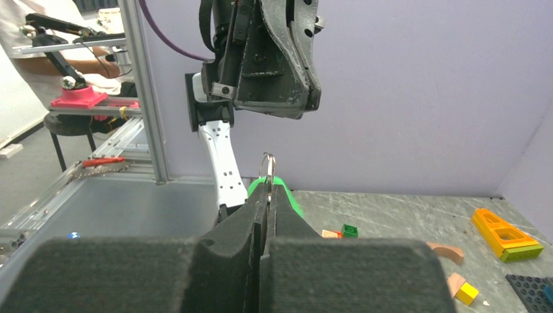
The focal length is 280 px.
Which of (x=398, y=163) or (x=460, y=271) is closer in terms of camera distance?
(x=460, y=271)

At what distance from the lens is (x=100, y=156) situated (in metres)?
0.891

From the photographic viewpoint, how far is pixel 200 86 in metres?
0.548

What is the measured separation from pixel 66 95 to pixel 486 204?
1555 millimetres

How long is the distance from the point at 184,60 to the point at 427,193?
78.2cm

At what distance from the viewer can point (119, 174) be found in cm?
81.5

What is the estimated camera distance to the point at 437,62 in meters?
0.670

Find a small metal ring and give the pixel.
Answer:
(269, 160)

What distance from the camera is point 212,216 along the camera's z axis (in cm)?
68.9

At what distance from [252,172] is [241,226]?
73.8 cm

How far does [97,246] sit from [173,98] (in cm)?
73.0

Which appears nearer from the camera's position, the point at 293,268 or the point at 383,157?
the point at 293,268

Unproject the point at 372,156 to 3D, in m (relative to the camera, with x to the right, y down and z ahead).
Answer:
(0.255, 0.003, 0.796)

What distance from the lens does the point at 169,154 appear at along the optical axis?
78.3cm

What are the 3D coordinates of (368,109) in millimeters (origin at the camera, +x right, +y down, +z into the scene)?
(223, -117, 729)

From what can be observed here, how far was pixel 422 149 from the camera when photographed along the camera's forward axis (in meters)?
0.789

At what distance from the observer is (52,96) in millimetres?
1209

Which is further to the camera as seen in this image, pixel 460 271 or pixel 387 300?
pixel 460 271
